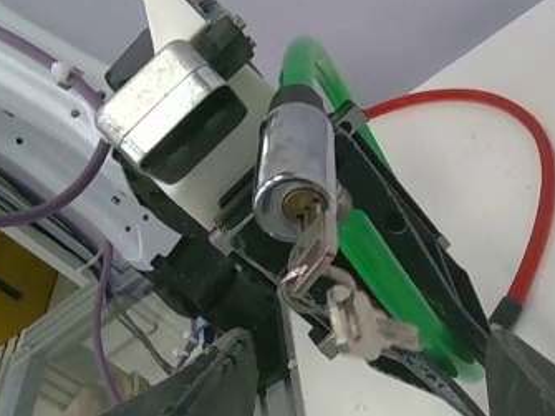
Input: Does the gap between the lens and the point at [388, 130] exceed 1800 millimeters?
Output: No
Input: depth from camera for the point at [159, 77]
Answer in millimetres.
Output: 220
Input: which one is more distant the point at [527, 201] or the point at [254, 93]
Output: point at [527, 201]
Input: How far would I have to move to get from the point at [527, 201] to the point at [254, 93] in a straight line (millimetres)?
Output: 386
Input: How far back from the lens is the point at [363, 161] (millimetres)?
Output: 244
Input: distance camera the point at [550, 19]
Answer in millimetres.
Output: 734
Input: From where this photo was taken, how far away is the point at [282, 410] (millimetres)?
Output: 588
Input: Please determine how far apart the point at [550, 19] and the point at [159, 77] are. Answer in millimetres.
Output: 651
